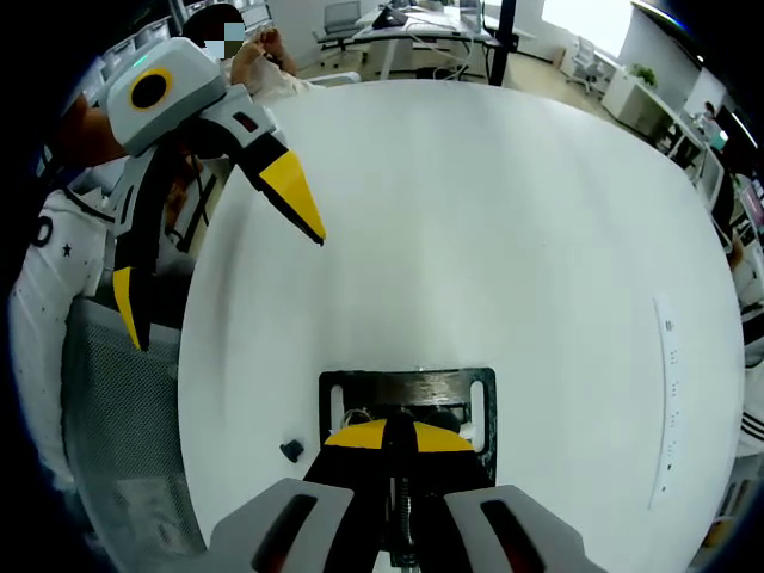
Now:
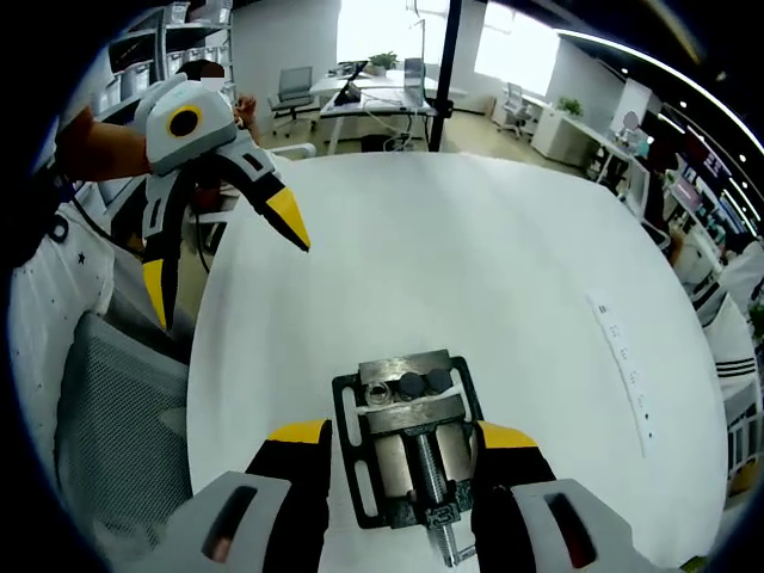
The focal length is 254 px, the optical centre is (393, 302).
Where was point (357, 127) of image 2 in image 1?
[412, 59]
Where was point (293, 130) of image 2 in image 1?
[342, 61]
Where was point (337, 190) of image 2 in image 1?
[368, 121]
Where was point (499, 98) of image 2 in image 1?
[569, 50]
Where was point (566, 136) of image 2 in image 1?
[639, 103]
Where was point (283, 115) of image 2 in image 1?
[331, 47]
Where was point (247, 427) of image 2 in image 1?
[232, 409]
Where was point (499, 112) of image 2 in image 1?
[568, 63]
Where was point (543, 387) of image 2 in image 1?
[579, 418]
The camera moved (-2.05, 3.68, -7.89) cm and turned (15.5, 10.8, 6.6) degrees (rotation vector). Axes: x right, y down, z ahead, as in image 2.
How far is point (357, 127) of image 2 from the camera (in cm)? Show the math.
Match in image 1: (412, 59)
Lens distortion: too large to triangulate
Depth ≈ 221.4 cm
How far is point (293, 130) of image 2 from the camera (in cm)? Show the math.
Match in image 1: (342, 61)
Lens distortion: too large to triangulate
Depth ≈ 246.2 cm
